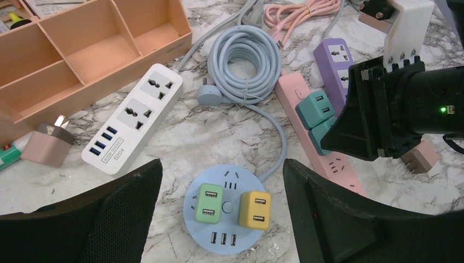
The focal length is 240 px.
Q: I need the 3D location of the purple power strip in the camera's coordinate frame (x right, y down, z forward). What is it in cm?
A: (17.2, -13.8, 41.0)
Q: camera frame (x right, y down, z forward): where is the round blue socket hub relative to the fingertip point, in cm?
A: (-0.2, 10.5, 13.2)
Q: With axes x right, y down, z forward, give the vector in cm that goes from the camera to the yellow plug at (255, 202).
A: (2.3, 7.3, 25.7)
